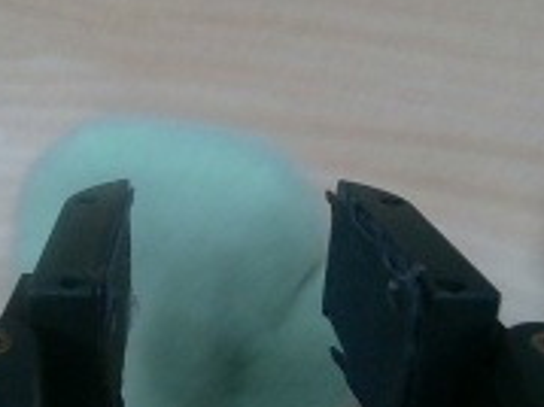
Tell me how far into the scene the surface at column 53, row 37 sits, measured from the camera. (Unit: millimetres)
193 mm.

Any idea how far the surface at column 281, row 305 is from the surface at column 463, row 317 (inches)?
1.7 in.

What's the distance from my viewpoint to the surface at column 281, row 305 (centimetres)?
11.0 cm.

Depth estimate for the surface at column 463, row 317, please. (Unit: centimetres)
7.1 cm.

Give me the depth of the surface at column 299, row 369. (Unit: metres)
0.107 m.

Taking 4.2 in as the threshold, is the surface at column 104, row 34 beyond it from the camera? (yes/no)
Yes.

